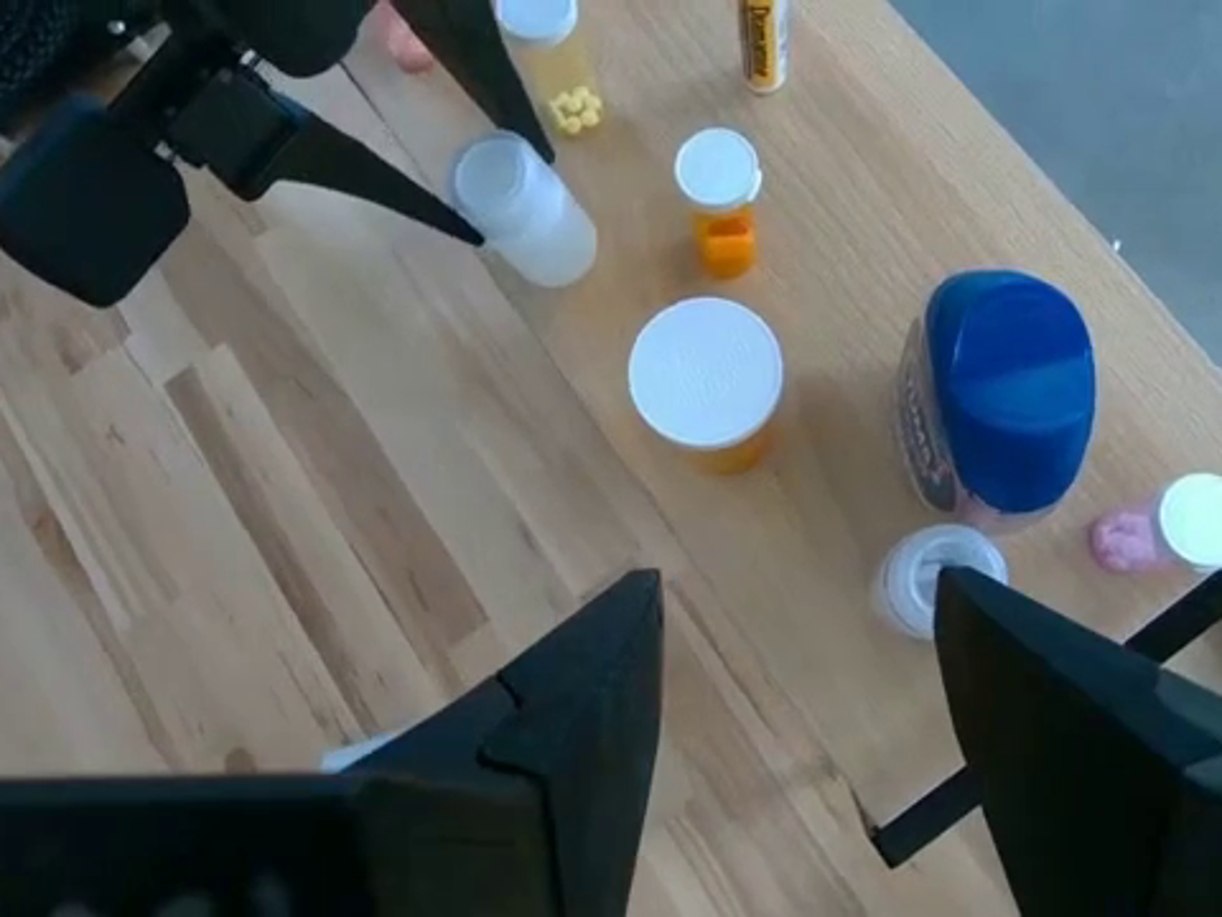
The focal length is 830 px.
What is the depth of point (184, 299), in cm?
48.8
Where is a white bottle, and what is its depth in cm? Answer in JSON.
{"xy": [510, 194], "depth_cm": 26.8}
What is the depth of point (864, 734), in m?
0.280
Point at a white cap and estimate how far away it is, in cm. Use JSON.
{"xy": [703, 365], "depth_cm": 24.1}
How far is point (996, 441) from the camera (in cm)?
21.1
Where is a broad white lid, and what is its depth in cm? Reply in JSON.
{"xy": [1207, 513], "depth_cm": 22.8}
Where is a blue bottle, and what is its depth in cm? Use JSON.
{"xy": [999, 368], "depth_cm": 21.1}
